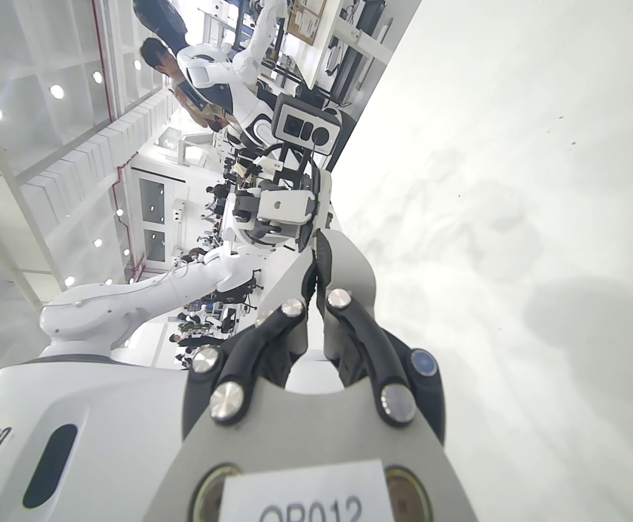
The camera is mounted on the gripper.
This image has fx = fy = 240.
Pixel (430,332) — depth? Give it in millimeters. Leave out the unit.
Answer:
254
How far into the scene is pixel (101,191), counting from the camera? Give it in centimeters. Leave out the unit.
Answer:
444.8
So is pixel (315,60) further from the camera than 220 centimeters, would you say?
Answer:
Nope
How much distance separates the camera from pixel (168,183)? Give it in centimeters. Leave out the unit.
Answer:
536.4
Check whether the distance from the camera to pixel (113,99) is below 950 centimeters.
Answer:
Yep
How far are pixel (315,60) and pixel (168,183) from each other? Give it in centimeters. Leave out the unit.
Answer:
559.6
